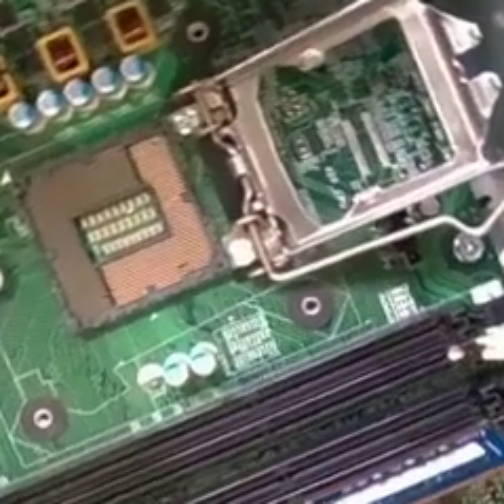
[request] If the arm adds an item to the right end of the row formed by the ram @ (x=412, y=496) and the processor socket @ (x=127, y=226), which one does it go next to, the processor socket @ (x=127, y=226) or the ram @ (x=412, y=496)?
[reply] the ram
[request] Should the camera swing right or left to carry the processor socket @ (x=127, y=226) away from the centre of the view?
[reply] right
[request] If you convert top-origin pixel y to y-up coordinates using y' = height - y, which has the larger y', the ram @ (x=412, y=496) or the processor socket @ (x=127, y=226)?
[reply] the processor socket
[request] If a pan meant to centre the ram @ (x=412, y=496) went the wrong way, which edge of the view would the ram @ (x=412, y=496) drift toward, right or left?
[reply] right
